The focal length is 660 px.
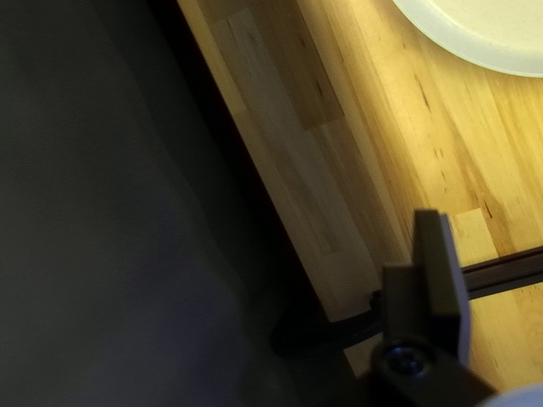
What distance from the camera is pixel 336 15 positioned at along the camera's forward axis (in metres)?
0.461

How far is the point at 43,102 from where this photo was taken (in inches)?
19.99

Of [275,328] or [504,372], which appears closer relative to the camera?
[504,372]

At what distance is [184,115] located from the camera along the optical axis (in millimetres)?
669

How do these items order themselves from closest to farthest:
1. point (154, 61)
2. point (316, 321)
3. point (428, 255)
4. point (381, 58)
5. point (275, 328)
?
point (428, 255), point (381, 58), point (316, 321), point (275, 328), point (154, 61)

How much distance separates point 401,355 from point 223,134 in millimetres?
607

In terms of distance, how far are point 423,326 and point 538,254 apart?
39.9cm

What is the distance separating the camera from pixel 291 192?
1.713ft

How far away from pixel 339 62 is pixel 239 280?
263mm

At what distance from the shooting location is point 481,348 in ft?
1.687

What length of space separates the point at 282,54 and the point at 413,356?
1.333 feet

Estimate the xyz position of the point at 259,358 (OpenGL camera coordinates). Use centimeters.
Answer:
(-1.0, -15.0, -63.9)

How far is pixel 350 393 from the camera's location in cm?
10.1

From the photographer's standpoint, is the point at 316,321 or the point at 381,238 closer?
the point at 381,238

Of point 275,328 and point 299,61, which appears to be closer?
point 299,61

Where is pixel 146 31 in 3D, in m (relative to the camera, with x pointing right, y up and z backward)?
(-0.116, 0.163, -0.659)

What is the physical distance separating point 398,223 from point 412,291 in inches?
15.19

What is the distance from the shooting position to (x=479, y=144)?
458mm

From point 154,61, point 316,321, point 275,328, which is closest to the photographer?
point 316,321

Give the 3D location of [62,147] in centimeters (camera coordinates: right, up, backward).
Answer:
(-15.0, 4.0, -51.0)

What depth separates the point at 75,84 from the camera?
1.791ft

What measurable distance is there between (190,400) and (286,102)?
24.7 cm

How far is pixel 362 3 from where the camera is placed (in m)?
0.452
